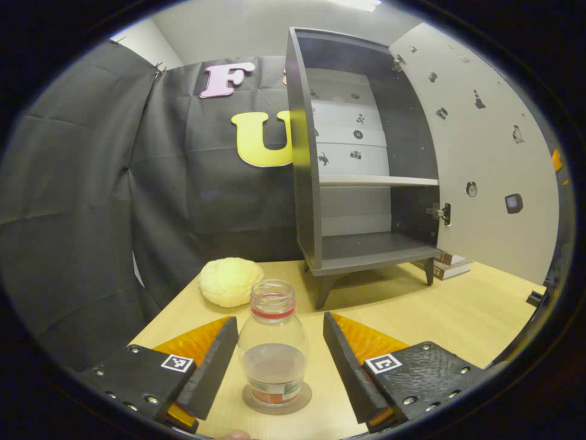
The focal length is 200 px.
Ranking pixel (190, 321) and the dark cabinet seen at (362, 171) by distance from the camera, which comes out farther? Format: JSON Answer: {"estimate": "dark cabinet seen at (362, 171)"}
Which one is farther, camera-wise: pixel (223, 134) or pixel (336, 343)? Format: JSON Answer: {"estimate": "pixel (223, 134)"}
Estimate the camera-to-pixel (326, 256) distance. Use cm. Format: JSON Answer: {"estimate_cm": 46.8}
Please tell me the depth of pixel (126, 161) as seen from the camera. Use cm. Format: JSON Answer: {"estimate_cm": 61.0}
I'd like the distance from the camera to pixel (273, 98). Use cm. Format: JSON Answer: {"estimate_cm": 78.8}
